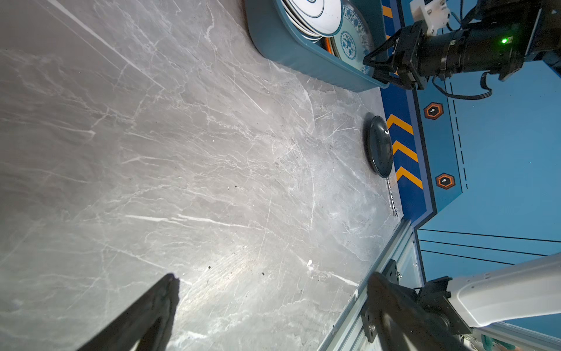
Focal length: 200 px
From the spot at (340, 227) to the dark teal plastic bin seen at (282, 39) it is 30.9 centimetres.
As far as I can tell, the spot at (289, 321) is 27.1 centimetres from the camera.
Looking at the dark teal plastic bin seen at (282, 39) and the black plate seen at (379, 145), the one further back is the black plate.
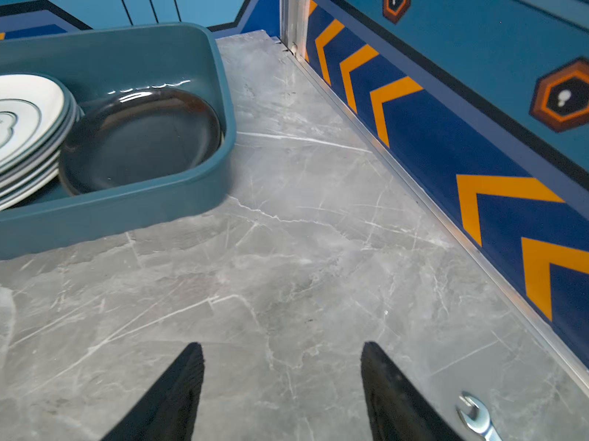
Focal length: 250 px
From the black plate seen at (139, 137) to the small wrench seen at (476, 420) it is 36.1 centimetres.
As far as I can tell, the black plate seen at (139, 137) is 25.2 centimetres from the camera.
Looking at the spot at (48, 331) and the spot at (358, 100), the one further back is the spot at (358, 100).
